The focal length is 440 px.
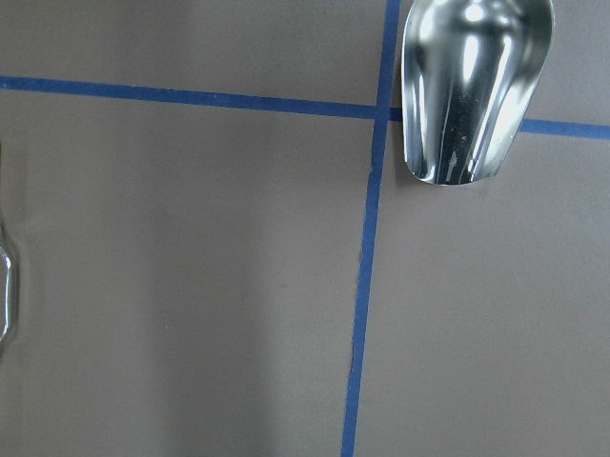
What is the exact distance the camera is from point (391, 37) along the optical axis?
1.071ft

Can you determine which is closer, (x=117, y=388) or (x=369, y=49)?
(x=369, y=49)

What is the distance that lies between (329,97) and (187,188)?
0.13 m

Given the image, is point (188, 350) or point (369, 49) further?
point (188, 350)

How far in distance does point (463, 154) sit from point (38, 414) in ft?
1.27

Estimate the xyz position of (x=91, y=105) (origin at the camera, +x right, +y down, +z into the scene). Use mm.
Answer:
(-163, -92, 333)

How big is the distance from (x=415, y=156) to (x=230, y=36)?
163 mm

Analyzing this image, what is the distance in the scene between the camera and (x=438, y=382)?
0.35m

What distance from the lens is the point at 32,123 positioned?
33.5 cm

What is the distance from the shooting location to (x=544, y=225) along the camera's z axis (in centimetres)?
33.7

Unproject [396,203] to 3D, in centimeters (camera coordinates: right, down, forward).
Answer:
(6.9, -1.8, 33.7)

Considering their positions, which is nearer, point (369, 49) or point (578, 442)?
point (369, 49)

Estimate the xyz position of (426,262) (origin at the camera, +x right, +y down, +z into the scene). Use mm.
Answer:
(93, 27, 340)

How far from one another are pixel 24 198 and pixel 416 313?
1.041 ft

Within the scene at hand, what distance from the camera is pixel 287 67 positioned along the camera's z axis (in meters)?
0.33

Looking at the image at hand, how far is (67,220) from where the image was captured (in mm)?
341

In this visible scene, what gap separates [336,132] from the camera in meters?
0.33

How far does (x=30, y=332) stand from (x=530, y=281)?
39.4 centimetres

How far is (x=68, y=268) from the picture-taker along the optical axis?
344 millimetres

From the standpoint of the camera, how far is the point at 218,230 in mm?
340

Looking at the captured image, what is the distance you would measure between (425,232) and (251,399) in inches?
7.51
